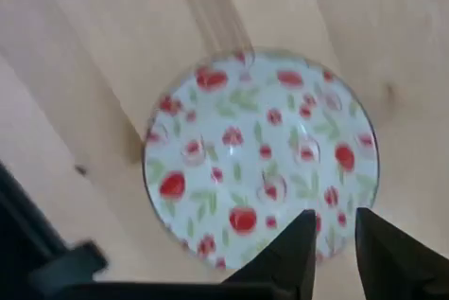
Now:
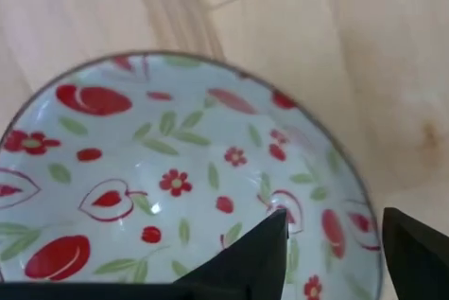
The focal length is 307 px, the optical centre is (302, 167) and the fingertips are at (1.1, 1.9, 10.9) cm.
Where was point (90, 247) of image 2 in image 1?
[185, 180]
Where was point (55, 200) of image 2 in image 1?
[172, 146]
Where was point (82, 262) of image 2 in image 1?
[182, 190]
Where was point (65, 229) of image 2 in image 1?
[174, 166]
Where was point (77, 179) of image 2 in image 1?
[182, 133]
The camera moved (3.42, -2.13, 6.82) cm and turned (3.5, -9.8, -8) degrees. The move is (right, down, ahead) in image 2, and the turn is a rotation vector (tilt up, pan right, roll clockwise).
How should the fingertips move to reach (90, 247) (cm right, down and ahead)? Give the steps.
Same point in image 1: (185, 180)
Lens distortion: small
Without the rotation = (185, 180) rotated by (-3.5, 9.8, 8) degrees = (240, 186)
Shift in x = 240 − 90 = 150 px
Pixels from centre = 240 − 302 = -62 px
Depth = (focal length × move right − pixels from centre × move ahead) ÷ shift = (307 × 3.42 − (-62) × 6.82) ÷ 150 = (1049.94 − (-422.84)) ÷ 150 = 1472.78 ÷ 150 = 9.8 cm
Right of the camera = (x − centre x) × depth ÷ focal length = (90 − 302) × 9.8 ÷ 307 = -6.8 cm
Down from the camera = (y − centre y) × depth ÷ focal length = (247 − 167) × 9.8 ÷ 307 = 2.6 cm
Offset = (right, down, depth) − fingertips = (-6.8, 2.6, 9.8) − (1.1, 1.9, 10.9) = (-7.9, 0.7, -1.1) cm
Would closing now pinch that exact spot? no
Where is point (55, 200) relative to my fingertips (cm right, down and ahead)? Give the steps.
Same point in image 1: (172, 146)
Lens distortion: small
Without the rotation = (172, 146) rotated by (-3.5, 9.8, 8) degrees = (233, 152)
Shift in x = 233 − 55 = 178 px
Pixels from centre = 233 − 302 = -69 px
Depth = (focal length × move right − pixels from centre × move ahead) ÷ shift = (307 × 3.42 − (-69) × 6.82) ÷ 178 = (1049.94 − (-470.58)) ÷ 178 = 1520.52 ÷ 178 = 8.5 cm
Right of the camera = (x − centre x) × depth ÷ focal length = (55 − 302) × 8.5 ÷ 307 = -6.8 cm
Down from the camera = (y − centre y) × depth ÷ focal length = (200 − 167) × 8.5 ÷ 307 = 0.9 cm
Offset = (right, down, depth) − fingertips = (-6.8, 0.9, 8.5) − (1.1, 1.9, 10.9) = (-7.9, -1.0, -2.4) cm
Would closing now pinch that exact spot? no
